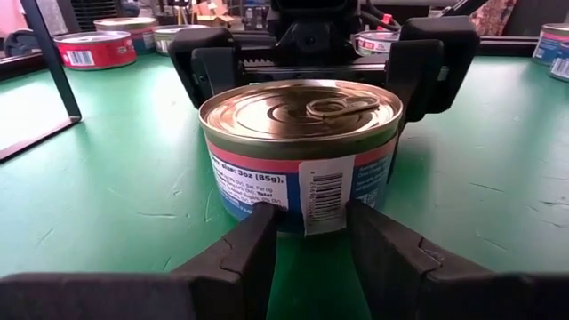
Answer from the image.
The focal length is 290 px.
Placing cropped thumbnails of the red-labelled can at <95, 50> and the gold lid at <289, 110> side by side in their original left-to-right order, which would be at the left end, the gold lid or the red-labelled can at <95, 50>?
The red-labelled can
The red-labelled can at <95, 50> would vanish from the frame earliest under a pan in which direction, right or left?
Right
